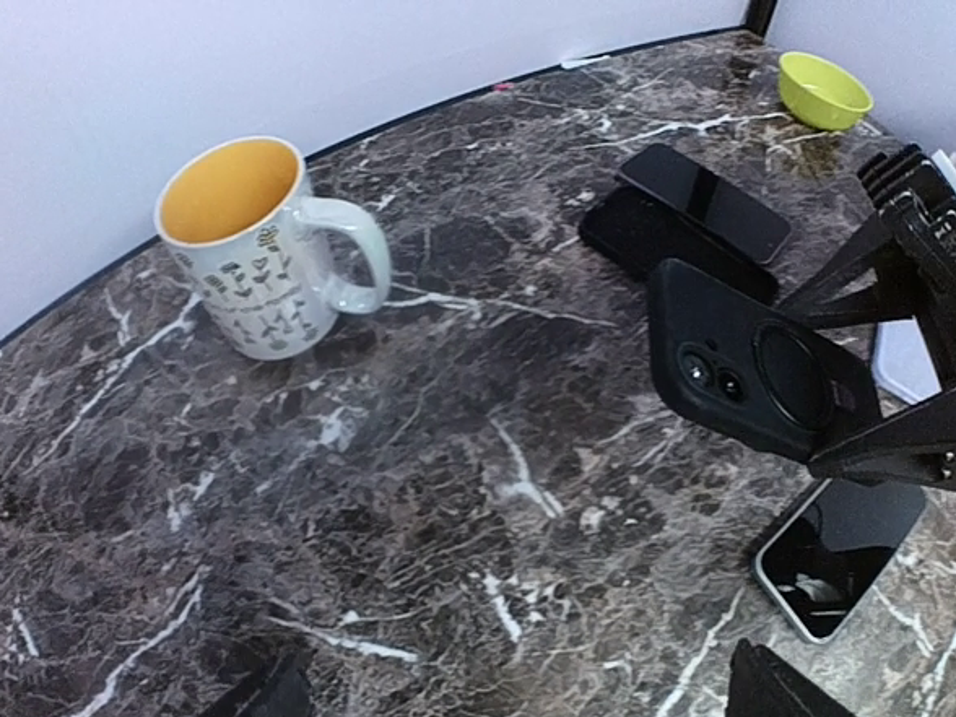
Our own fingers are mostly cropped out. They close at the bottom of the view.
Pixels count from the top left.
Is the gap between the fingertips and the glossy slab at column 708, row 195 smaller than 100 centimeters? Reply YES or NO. YES
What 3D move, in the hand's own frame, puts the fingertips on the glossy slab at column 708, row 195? right by 16.0 centimeters, up by 6.4 centimeters, forward by 38.8 centimeters
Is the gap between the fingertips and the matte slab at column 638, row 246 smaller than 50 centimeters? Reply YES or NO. YES
